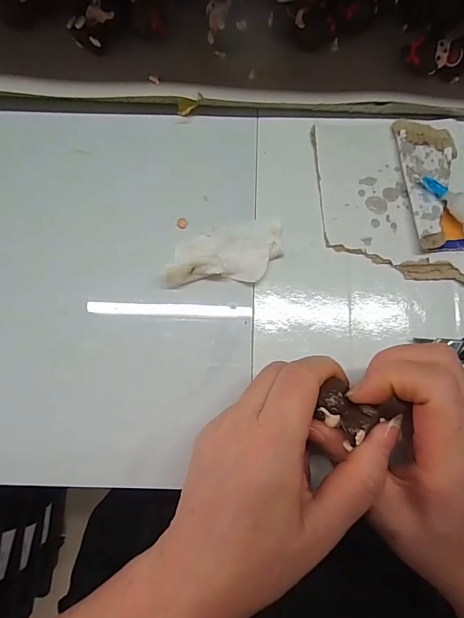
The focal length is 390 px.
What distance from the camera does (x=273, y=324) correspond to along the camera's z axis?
25.2 cm

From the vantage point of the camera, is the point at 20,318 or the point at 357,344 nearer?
the point at 357,344

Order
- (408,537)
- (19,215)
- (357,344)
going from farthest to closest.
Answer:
(19,215)
(357,344)
(408,537)

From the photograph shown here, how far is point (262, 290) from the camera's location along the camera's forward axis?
0.257 meters

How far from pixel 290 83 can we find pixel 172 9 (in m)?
0.094

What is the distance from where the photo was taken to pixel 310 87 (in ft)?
0.940

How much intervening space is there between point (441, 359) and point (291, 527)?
102mm

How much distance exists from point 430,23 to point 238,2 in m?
0.136

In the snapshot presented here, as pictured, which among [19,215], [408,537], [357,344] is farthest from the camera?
[19,215]

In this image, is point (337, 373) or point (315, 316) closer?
point (337, 373)

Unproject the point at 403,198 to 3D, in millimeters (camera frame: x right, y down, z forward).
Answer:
(117, -75, 265)

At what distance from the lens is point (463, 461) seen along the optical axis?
0.167m

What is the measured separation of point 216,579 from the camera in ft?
0.545

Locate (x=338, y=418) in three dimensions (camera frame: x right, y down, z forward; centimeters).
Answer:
(5.3, 5.5, 19.5)

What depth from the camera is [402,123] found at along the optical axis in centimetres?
27.3

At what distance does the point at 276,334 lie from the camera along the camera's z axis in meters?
0.251

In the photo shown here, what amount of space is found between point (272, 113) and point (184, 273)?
0.453ft

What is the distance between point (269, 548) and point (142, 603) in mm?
67

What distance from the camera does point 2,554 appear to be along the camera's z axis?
2.083 ft

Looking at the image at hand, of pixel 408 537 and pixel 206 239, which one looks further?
pixel 206 239

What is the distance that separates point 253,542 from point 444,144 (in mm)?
276

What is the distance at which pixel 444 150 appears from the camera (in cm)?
27.0

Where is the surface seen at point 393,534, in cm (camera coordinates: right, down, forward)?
(7.9, 11.0, 19.0)
